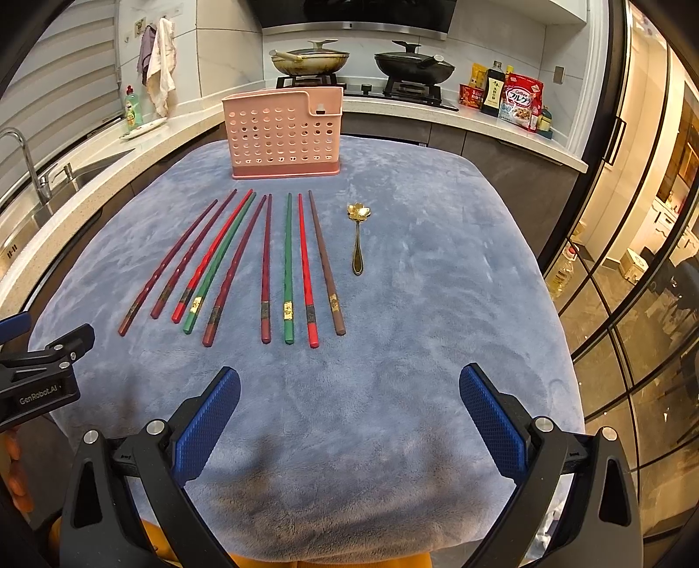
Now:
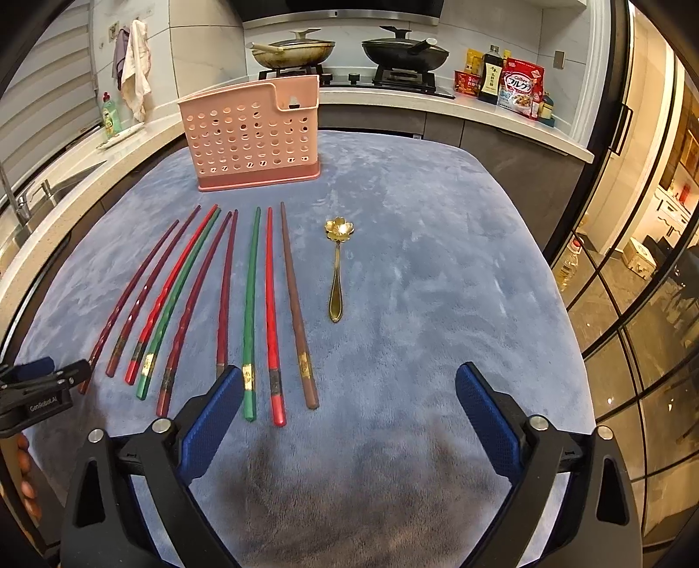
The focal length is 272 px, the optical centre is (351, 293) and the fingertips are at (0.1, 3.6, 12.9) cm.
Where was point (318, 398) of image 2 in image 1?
[345, 327]
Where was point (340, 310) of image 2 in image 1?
[361, 268]
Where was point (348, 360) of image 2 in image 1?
[368, 301]
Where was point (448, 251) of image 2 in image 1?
[446, 233]
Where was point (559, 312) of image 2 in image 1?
[538, 284]
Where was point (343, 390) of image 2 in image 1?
[364, 322]
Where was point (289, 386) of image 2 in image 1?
[321, 319]
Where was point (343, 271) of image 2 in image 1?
[362, 242]
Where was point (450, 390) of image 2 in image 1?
[447, 329]
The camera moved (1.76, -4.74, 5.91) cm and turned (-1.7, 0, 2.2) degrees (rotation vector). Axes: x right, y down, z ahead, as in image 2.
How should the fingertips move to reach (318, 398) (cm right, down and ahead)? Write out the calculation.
Match in image 1: (345, 327)
Lens distortion: too large to triangulate
Depth ≈ 17.0 cm
Right of the camera ≈ -2.2 cm
Down from the camera ≈ 7.0 cm
Offset = (right, down, depth) - fingertips = (-2.2, 7.0, 17.0) - (0.1, 3.6, 12.9) = (-2.3, 3.4, 4.1) cm
Between the fingers? no
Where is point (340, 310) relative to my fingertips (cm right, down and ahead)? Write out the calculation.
Match in image 1: (361, 268)
Lens distortion: small
Without the rotation = (361, 268) rotated by (1.7, 0, -2.2) degrees = (360, 259)
Shift in y = 259 - 310 = -51 px
Pixels from centre = 259 - 293 = -34 px
Depth = (focal length · move down - pixels from centre · move ahead) / shift = (272 · (-4.74) - (-34) · 5.91) / (-51) = (-1289.28 - (-200.94)) / (-51) = -1088.34 / (-51) = 21.3 cm
Right of the camera = (x - centre x) · depth / focal length = (340 - 351) · 21.3 / 272 = -0.9 cm
Down from the camera = (y - centre y) · depth / focal length = (310 - 293) · 21.3 / 272 = 1.3 cm
Offset = (right, down, depth) - fingertips = (-0.9, 1.3, 21.3) - (0.1, 3.6, 12.9) = (-1.0, -2.3, 8.4) cm
Between the fingers? no
